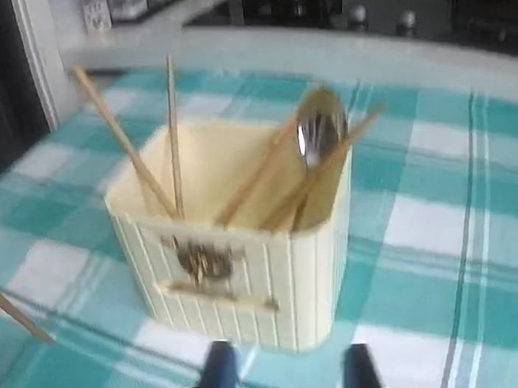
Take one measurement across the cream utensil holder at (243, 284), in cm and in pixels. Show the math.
True span ≈ 17.3 cm
Opposite edges: (207, 335), (242, 122)
Apparent span = sqrt((242 - 207)^2 + (335 - 122)^2) = 216 px
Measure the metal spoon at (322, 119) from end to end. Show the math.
True span ≈ 4.7 cm
Opposite edges: (297, 145), (341, 101)
Apparent span = sqrt((341 - 297)^2 + (145 - 101)^2) = 62 px
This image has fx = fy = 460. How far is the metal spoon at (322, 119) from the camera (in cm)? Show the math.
Depth = focal length * true span / apparent span = 460 * 4.7 / 62 = 34.9 cm
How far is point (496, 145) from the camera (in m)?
0.536
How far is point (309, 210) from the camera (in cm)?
33.5
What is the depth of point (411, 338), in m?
0.345
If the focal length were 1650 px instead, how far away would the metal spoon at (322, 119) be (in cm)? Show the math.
Depth = focal length * true span / apparent span = 1650 * 4.7 / 62 = 125.1 cm
